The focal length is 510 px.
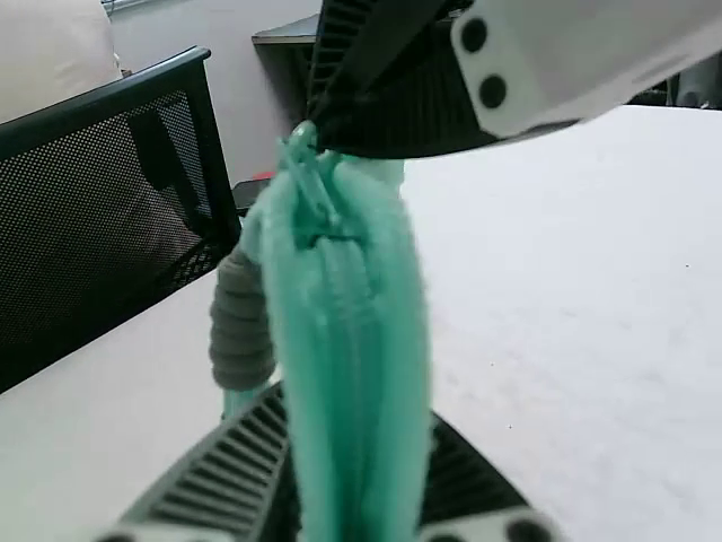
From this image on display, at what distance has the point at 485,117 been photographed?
0.318ft

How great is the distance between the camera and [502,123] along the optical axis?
9.4cm

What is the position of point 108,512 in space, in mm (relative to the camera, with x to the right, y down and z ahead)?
(-147, 143, 298)

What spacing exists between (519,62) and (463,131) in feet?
0.075

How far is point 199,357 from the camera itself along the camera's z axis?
37.9 centimetres

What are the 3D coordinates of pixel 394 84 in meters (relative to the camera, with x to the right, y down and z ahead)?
(0.008, -0.043, 0.122)

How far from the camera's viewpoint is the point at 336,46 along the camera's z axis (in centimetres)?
13.6

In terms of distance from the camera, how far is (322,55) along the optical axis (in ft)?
0.459

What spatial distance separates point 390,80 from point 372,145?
0.017 metres

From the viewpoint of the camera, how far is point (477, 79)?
9.5 centimetres

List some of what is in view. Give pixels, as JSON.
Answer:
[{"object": "black mesh chair", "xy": [103, 216]}, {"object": "teal pouch", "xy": [344, 340]}]

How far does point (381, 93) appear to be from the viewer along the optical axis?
0.127 metres

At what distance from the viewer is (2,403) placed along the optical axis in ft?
1.333
